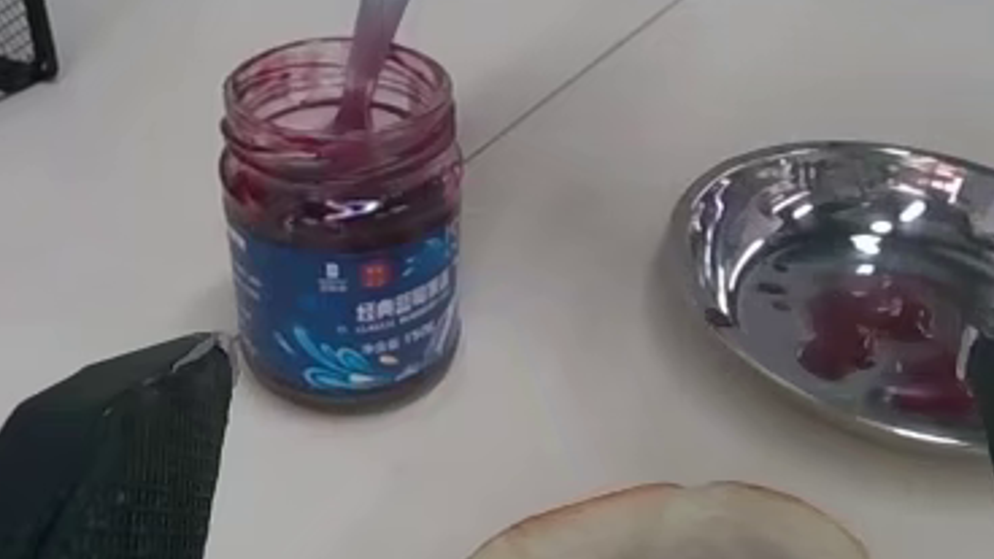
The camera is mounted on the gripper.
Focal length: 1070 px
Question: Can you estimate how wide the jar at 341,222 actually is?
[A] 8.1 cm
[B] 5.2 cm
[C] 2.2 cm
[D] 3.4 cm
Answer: B

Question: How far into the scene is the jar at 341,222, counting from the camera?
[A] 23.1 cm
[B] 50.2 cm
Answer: A

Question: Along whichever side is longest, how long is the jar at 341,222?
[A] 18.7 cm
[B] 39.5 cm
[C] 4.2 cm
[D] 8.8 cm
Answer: D

